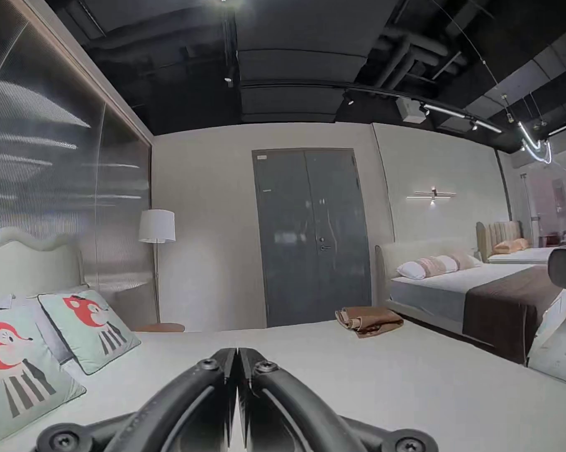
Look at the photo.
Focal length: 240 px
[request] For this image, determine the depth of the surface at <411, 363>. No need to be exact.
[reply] About 65 centimeters from the camera.
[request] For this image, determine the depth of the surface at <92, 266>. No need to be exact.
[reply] About 139 centimeters from the camera.
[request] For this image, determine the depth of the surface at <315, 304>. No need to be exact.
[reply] About 291 centimeters from the camera.
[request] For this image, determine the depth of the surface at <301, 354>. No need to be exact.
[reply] About 86 centimeters from the camera.
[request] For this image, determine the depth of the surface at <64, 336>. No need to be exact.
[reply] About 57 centimeters from the camera.
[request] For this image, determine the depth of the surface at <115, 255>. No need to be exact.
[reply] About 177 centimeters from the camera.
